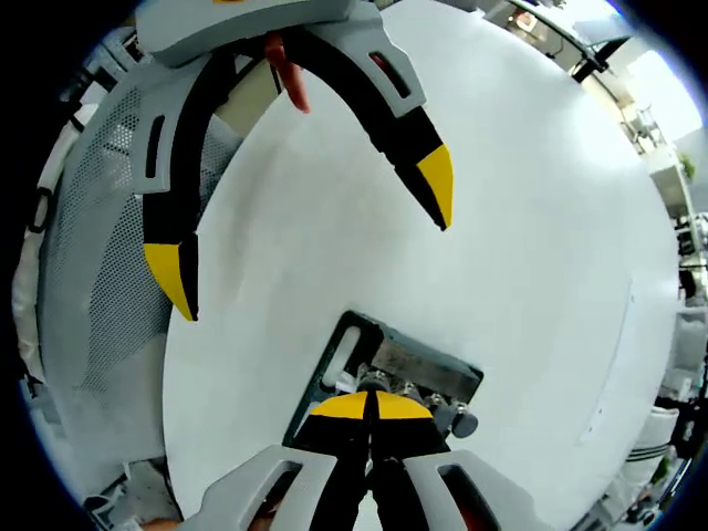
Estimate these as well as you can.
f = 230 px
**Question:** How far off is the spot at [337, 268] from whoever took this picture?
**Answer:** about 187 mm

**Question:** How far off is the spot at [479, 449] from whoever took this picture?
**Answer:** about 188 mm

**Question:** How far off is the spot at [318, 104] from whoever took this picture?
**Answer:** about 189 mm

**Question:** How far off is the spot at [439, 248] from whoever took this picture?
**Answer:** about 192 mm

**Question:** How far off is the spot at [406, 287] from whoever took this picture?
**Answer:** about 190 mm

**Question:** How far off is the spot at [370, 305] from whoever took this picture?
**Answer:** about 188 mm

